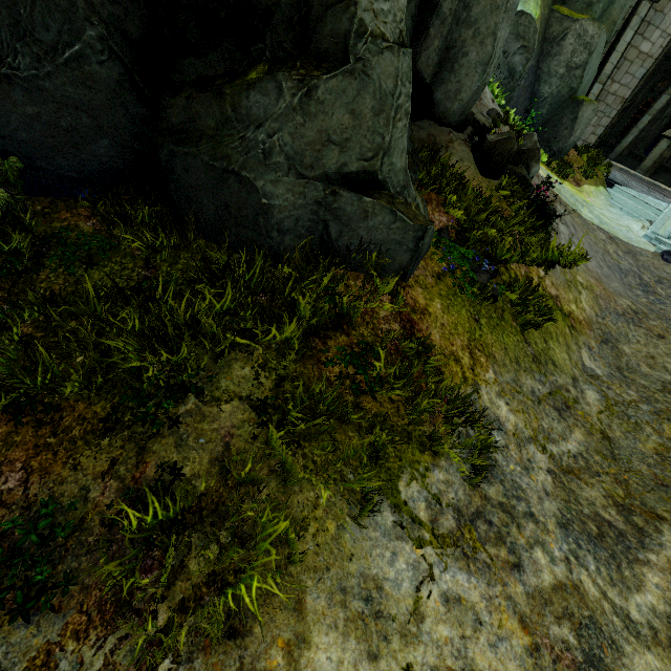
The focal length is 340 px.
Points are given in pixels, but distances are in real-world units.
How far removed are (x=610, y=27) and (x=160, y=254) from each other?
18301mm

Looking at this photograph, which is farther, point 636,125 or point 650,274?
point 636,125

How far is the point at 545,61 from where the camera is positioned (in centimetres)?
1210

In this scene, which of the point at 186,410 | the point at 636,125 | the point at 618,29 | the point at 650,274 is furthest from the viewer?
the point at 636,125

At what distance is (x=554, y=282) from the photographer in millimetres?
6547

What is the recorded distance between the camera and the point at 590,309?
6.90 meters

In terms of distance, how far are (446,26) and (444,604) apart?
7.40 meters

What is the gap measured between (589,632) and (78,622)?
11.0 ft

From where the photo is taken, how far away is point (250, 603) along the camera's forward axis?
5.82ft

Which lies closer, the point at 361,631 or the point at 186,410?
the point at 361,631

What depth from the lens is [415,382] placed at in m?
3.22

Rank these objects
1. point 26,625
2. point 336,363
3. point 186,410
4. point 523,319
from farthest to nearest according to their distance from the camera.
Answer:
point 523,319, point 336,363, point 186,410, point 26,625

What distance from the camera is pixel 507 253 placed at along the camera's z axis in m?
4.80

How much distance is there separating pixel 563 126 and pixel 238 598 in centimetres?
1775

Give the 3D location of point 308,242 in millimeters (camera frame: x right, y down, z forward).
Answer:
(-282, -978, 3535)

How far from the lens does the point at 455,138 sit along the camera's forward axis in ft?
22.1

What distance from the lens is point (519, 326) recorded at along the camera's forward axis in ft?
16.5

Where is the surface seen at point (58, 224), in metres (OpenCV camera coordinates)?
(-3.02, -1.20, 3.65)

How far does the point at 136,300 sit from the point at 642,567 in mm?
5292

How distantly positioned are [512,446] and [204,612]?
3.21 meters

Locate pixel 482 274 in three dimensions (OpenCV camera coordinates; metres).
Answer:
(2.16, -0.90, 4.93)

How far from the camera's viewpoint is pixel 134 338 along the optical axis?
112 inches
